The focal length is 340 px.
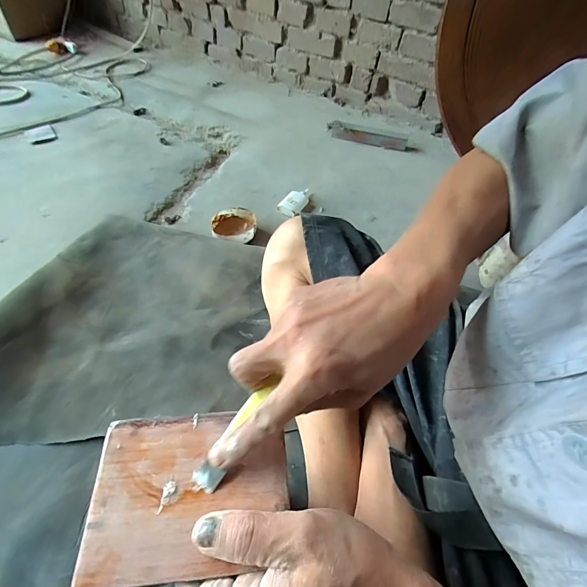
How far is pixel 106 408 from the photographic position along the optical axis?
488 mm

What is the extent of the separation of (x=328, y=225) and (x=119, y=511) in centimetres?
36.8

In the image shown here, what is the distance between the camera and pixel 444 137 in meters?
0.989

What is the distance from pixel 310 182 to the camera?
0.891 meters

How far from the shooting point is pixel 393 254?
0.248m

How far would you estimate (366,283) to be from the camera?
23.4 centimetres

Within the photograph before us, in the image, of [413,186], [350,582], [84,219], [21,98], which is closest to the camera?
[350,582]

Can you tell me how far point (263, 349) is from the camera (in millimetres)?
217

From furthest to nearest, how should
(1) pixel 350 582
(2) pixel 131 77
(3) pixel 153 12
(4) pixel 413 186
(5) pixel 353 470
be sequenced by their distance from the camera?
(3) pixel 153 12
(2) pixel 131 77
(4) pixel 413 186
(5) pixel 353 470
(1) pixel 350 582

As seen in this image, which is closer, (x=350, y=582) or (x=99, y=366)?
(x=350, y=582)

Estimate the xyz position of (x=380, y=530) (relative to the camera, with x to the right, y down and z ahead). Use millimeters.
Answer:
(86, 234, 334)

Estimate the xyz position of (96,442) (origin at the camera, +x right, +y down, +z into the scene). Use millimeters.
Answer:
(-267, 203, 458)

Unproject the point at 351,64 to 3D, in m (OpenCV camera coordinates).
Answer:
(0.182, -0.718, 1.059)

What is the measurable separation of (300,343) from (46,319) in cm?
53.5

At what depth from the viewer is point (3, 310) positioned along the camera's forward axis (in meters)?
0.534

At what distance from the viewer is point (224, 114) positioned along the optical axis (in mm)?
1098

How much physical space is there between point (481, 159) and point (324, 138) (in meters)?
0.795

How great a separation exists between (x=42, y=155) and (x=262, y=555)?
1.084 metres

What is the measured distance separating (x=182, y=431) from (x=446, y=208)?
0.265m

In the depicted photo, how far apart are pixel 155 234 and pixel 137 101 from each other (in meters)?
0.729

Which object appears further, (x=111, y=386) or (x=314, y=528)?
(x=111, y=386)

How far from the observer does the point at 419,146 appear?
3.280ft

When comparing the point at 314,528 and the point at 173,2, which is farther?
the point at 173,2
